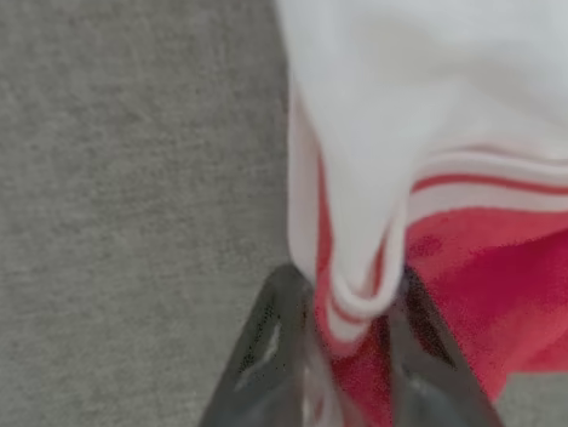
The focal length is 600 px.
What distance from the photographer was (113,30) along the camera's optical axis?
0.310 ft

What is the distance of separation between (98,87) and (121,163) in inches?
0.49

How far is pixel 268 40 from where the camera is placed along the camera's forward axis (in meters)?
0.095

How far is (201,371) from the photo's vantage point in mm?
116

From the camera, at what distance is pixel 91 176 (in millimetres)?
102

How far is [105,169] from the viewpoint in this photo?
0.334ft

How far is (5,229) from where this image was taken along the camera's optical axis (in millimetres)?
105

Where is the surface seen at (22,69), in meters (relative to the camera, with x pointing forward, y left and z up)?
(0.097, 0.040, 0.023)

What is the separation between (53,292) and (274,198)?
0.042 meters

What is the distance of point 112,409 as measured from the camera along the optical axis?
117 mm

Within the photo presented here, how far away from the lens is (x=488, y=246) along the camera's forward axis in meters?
0.104

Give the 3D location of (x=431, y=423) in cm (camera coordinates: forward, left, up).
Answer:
(6.8, -1.7, -2.4)

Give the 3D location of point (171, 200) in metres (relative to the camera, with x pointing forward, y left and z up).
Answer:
(0.104, 0.019, 0.002)

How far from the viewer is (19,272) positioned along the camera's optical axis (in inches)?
4.26
